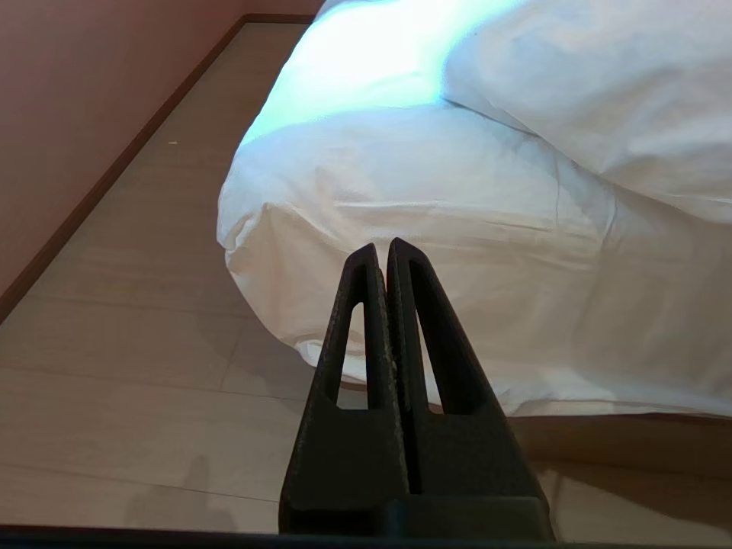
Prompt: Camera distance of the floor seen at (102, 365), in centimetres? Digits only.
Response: 99.2

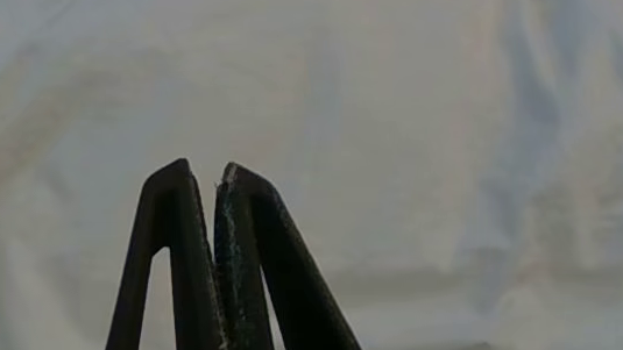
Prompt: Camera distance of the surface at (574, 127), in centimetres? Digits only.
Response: 43.6

